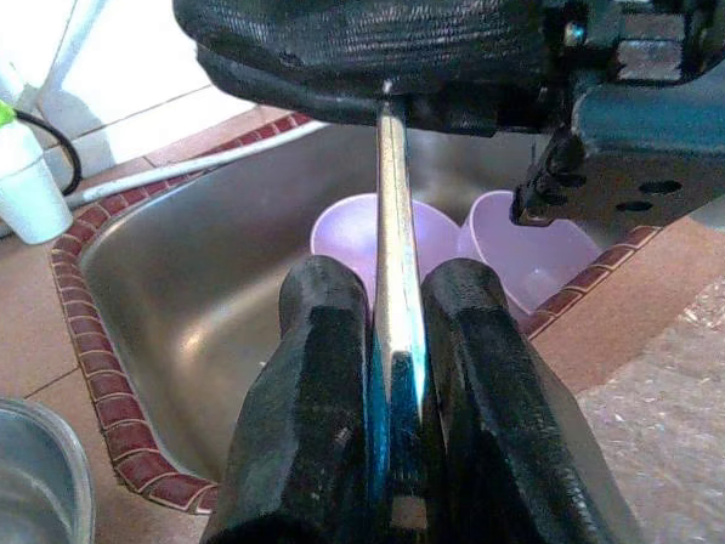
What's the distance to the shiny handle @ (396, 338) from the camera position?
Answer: 8.1 centimeters
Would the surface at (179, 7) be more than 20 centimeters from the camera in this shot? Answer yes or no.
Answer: No
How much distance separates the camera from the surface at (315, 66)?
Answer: 9.5 centimeters
